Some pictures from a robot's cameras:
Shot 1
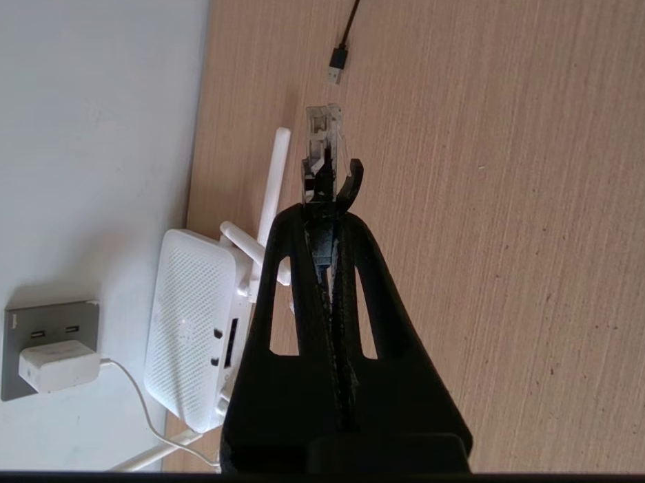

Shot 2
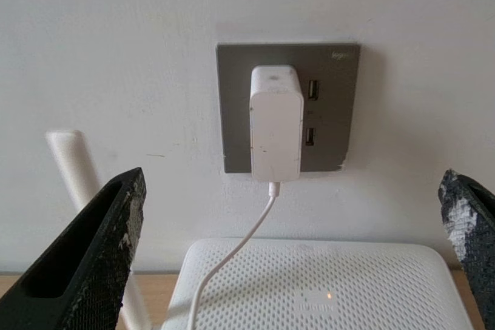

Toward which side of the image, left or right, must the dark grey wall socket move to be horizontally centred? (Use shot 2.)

left

